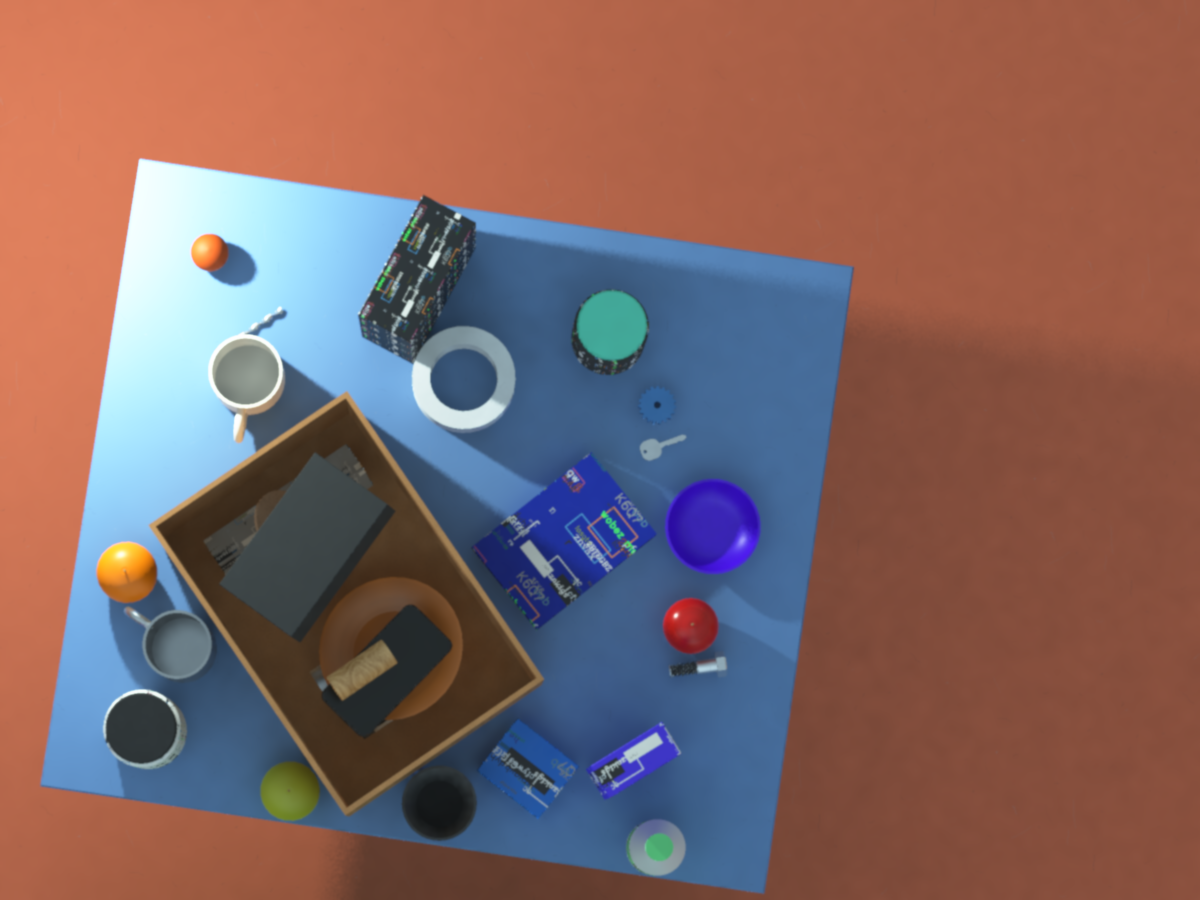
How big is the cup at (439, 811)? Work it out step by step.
Physical span ≈ 8.2 cm
Endpoints: (439, 766), (439, 840)
Apparent span = 840 - 766 = 74 px
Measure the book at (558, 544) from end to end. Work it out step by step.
Physical span ≈ 17.1 cm
Endpoints: (504, 588), (624, 493)
Apparent span = √((624 - 504)² + (588 - 493)²) = 153 px
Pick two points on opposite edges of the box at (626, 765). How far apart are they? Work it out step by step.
Physical span ≈ 9.5 cm
Endpoints: (596, 784), (671, 738)
Apparent span = √((671 - 596)² + (784 - 738)²) = 88 px
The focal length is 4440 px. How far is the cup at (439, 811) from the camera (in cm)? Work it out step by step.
Distance from the camera = focal length · physical span / apparent span = 4440 · 8.2 / 74 = 492.0 cm
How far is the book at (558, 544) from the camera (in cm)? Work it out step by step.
Distance from the camera = focal length · physical span / apparent span = 4440 · 17.1 / 153 = 496.2 cm
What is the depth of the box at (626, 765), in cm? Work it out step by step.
Distance from the camera = focal length · physical span / apparent span = 4440 · 9.5 / 88 = 479.3 cm
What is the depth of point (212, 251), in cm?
496.8
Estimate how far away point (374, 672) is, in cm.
483.9
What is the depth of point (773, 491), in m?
5.006
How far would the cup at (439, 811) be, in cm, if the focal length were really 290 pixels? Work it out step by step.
Distance from the camera = focal length · physical span / apparent span = 290 · 8.2 / 74 = 32.1 cm
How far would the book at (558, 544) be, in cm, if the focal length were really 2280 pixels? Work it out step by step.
Distance from the camera = focal length · physical span / apparent span = 2280 · 17.1 / 153 = 254.8 cm
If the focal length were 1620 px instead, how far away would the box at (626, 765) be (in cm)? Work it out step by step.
Distance from the camera = focal length · physical span / apparent span = 1620 · 9.5 / 88 = 174.9 cm
